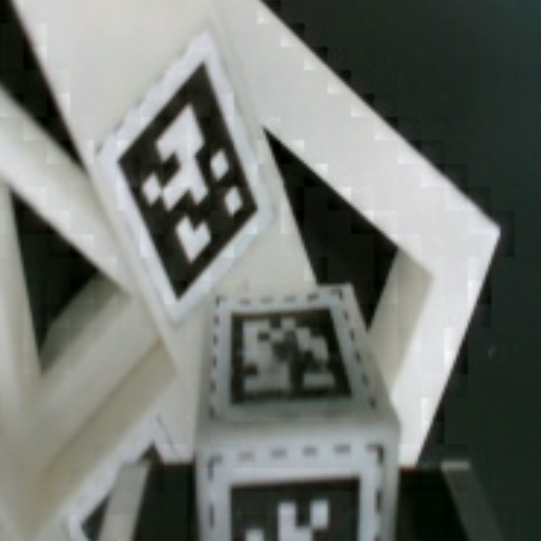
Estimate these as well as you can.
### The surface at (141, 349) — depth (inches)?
Roughly 4.4in

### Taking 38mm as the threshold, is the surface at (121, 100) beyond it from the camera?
Yes

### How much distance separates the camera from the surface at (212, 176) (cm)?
Roughly 9.8cm

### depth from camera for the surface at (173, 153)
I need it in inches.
Roughly 3.8in

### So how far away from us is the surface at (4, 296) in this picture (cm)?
Roughly 10.7cm

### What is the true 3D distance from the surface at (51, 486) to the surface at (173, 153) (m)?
Roughly 0.056m

